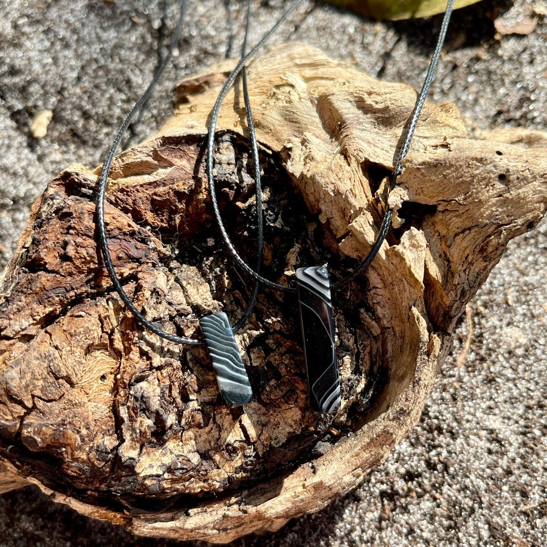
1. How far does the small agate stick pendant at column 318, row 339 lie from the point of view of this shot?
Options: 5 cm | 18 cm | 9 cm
18 cm
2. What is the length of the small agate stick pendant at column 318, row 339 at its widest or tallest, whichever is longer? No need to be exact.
4 cm
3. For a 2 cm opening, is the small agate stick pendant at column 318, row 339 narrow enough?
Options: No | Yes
Yes
